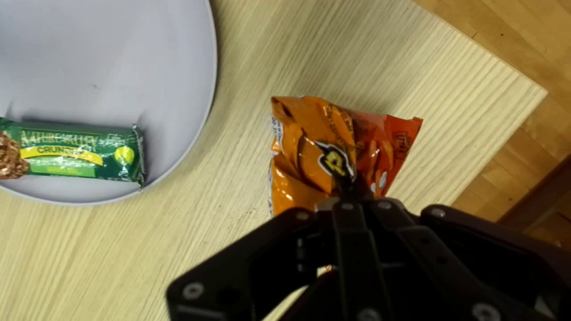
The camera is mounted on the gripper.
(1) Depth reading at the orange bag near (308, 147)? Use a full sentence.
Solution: Looking through the camera, the orange bag near (308, 147) is about 16 cm away.
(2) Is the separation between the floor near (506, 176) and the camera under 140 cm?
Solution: Yes.
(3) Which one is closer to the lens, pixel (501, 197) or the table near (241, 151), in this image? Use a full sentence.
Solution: From the camera's viewpoint, the closer of pixel (501, 197) and the table near (241, 151) is the table near (241, 151).
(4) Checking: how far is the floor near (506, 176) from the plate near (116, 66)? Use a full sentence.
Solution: A string stretched from the floor near (506, 176) to the plate near (116, 66) would measure 114 cm.
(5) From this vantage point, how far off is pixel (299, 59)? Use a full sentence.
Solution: The camera sees pixel (299, 59) at a depth of 25 cm.
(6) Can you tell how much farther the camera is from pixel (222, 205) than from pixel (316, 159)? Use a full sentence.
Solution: Pixel (222, 205) is more remote from the camera than pixel (316, 159) by 14 cm.
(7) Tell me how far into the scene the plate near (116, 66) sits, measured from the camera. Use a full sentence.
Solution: From the viewpoint of this photo, the plate near (116, 66) is 25 cm away.
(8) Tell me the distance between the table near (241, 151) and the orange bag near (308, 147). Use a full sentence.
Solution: Measured in 3D, the distance from the table near (241, 151) to the orange bag near (308, 147) is 13 cm.
